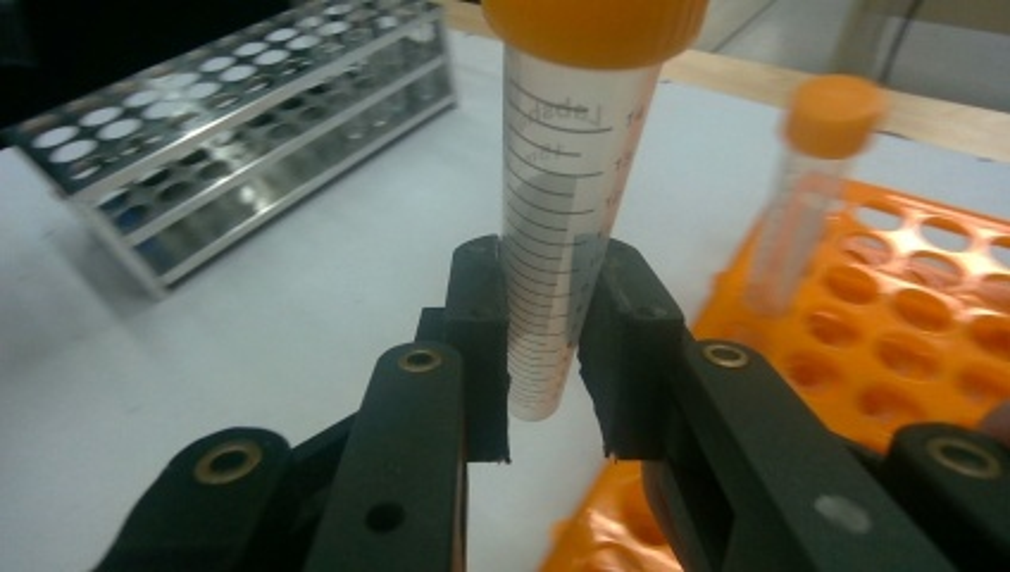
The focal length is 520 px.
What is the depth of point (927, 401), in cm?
15.5
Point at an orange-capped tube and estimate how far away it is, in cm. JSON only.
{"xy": [587, 46], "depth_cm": 5.1}
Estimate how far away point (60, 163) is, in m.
0.250
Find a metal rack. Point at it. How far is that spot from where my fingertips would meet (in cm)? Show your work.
Where the fingertips would meet: at (545, 315), depth ≈ 11.2 cm
Metal rack: at (179, 156), depth ≈ 28.0 cm
Forward = object depth - fingertip depth = 28.0 - 11.2 = 16.8 cm
Right of the fingertips ≈ -18.6 cm
Down from the fingertips ≈ -7.7 cm
Distance = √(forward² + right² + down²) = √(16.8² + (-18.6)² + (-7.7)²) = 26.2 cm
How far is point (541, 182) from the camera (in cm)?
6.7
